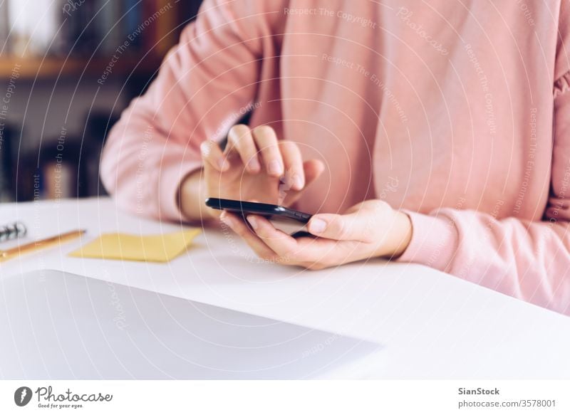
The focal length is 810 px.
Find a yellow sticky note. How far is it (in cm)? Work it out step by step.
Pixel: (137, 247)
Edge pixels: (69, 254), (199, 233)
Size in pixels = √((199 − 69)² + (254 − 233)²) = 132 px
True size ≈ 10.5 cm
Distance from the camera = focal length × true size / size in pixels = 810 × 10.5 / 132 = 64.4 cm
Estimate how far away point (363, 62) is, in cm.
78.1
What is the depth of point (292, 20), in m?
0.774
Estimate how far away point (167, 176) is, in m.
0.776
